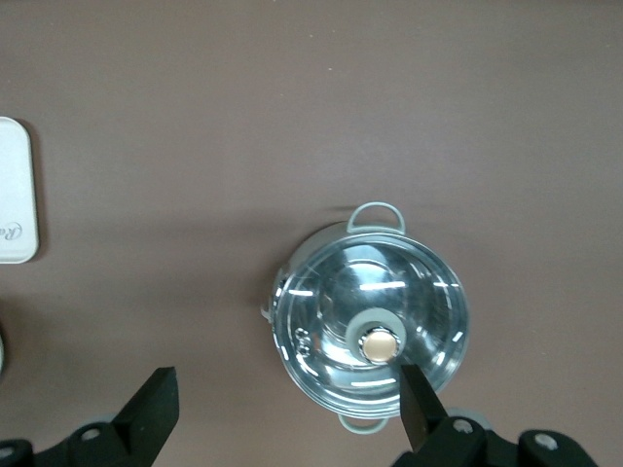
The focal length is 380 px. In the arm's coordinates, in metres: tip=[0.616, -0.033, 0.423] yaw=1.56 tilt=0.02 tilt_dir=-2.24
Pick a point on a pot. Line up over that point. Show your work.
Pot: at (334, 342)
Spot straight below the gripper: (306, 257)
Gap right in the picture ~ 0.038 m
Gap up in the picture ~ -0.142 m
Picture right, in the arm's axes = (cos(yaw), sin(yaw)) = (cos(1.56), sin(1.56)) = (0.011, 1.000)
Picture up, in the arm's axes = (-sin(yaw), cos(yaw)) = (-1.000, 0.011)
Move = gap right * picture right + gap up * picture up = 0.038 * (0.011, 1.000) + (-0.142) * (-1.000, 0.011) = (0.142, 0.036) m
Goal = tip + move = (0.616, -0.033) + (0.142, 0.036) = (0.758, 0.003) m
Distance to move = sqrt(0.142**2 + 0.036**2) = 0.146 m
Lined up to begin with (within 0.02 m)? 0.146 >= 0.02, so no
